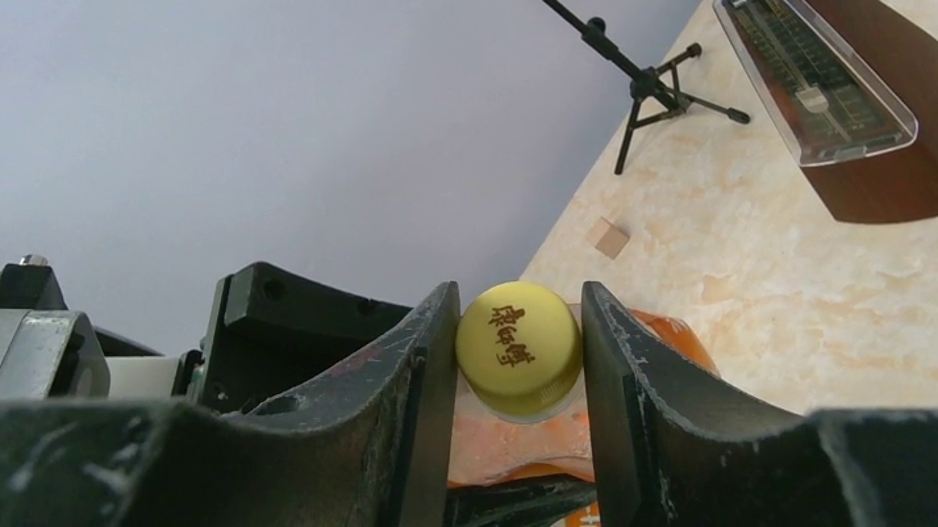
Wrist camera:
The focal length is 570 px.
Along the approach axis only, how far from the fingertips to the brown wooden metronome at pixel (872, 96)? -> 0.185 m forward.
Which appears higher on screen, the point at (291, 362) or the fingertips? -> In the picture, the fingertips appear higher than the point at (291, 362).
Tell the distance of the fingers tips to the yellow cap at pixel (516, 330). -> The fingertips are 0.020 m from the yellow cap at pixel (516, 330).
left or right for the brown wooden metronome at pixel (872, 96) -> Hmm, right.
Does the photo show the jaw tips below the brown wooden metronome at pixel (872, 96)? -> Yes.
